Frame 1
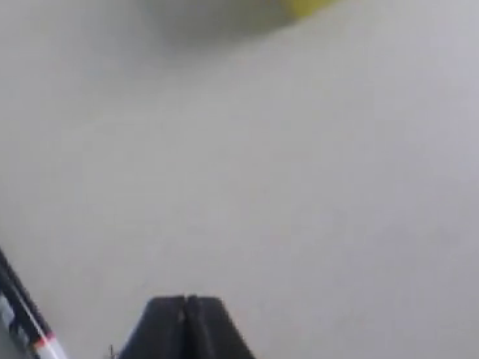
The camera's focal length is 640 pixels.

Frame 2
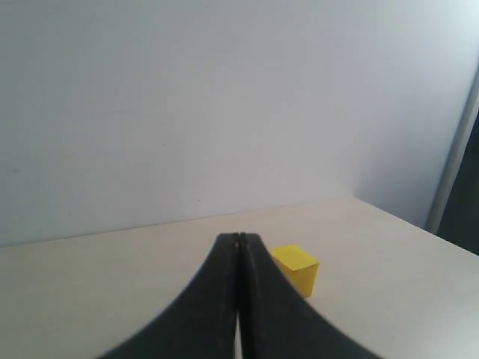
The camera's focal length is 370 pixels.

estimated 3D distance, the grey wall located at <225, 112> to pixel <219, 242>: 0.612 meters.
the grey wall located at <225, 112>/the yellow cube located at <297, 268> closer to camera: The yellow cube.
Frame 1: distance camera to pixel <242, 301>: 0.296 meters.
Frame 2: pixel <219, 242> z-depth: 0.108 meters.
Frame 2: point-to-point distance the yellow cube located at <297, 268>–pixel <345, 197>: 0.524 meters.
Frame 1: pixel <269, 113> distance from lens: 0.319 meters.
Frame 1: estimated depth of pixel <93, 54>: 0.306 meters.
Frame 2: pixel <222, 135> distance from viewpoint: 0.722 meters.
